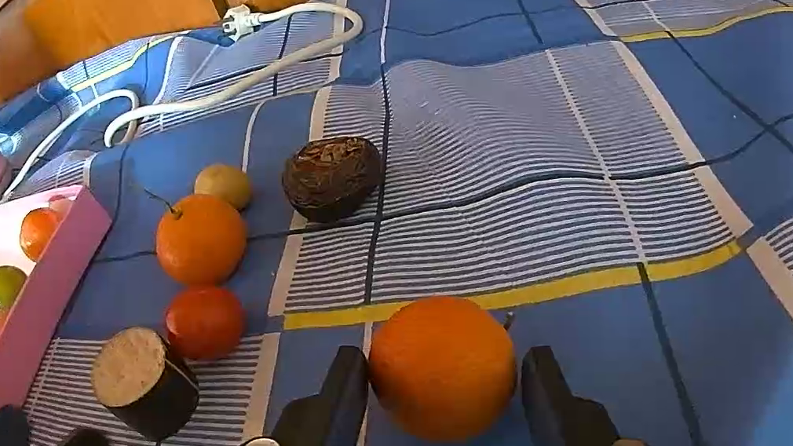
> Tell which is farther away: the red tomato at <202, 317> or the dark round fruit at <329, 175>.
Checking the red tomato at <202, 317> against the dark round fruit at <329, 175>, the farther from the camera turns out to be the dark round fruit.
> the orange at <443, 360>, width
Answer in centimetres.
Measured across, the orange at <443, 360> comes to 3.4 centimetres.
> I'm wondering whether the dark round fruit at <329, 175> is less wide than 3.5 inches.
yes
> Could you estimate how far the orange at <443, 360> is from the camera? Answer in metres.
The distance between the lens and the orange at <443, 360> is 0.107 metres.
